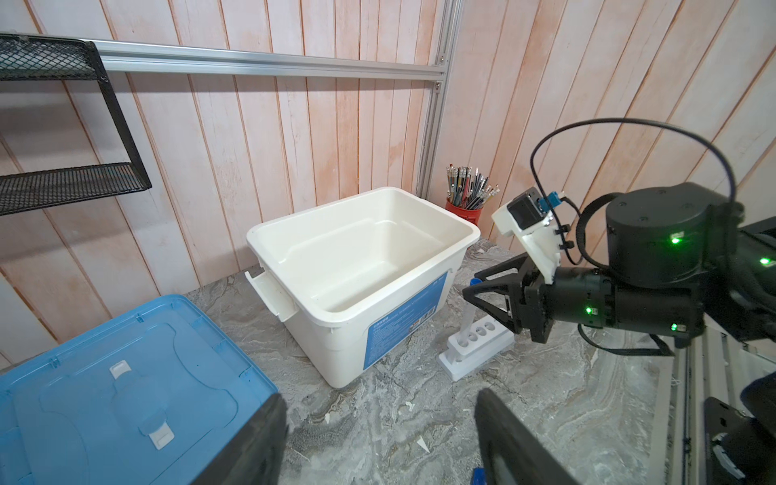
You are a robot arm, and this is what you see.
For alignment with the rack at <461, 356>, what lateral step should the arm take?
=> 13.0cm to the right
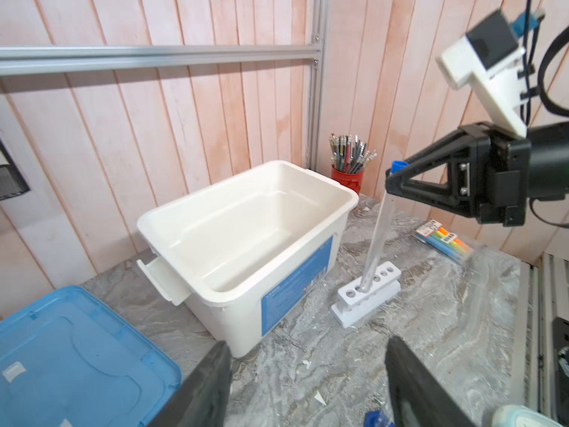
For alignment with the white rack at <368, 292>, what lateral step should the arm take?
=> 11.5cm to the right
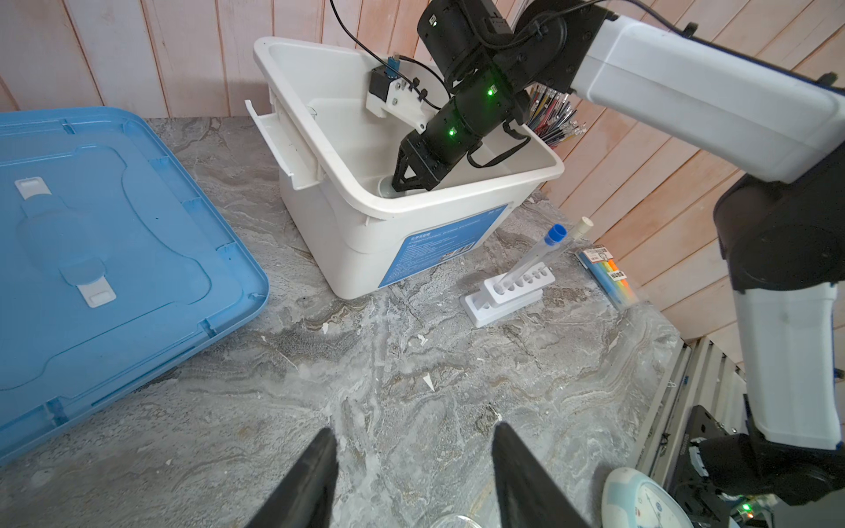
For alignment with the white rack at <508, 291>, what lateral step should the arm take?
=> 13.4cm to the right
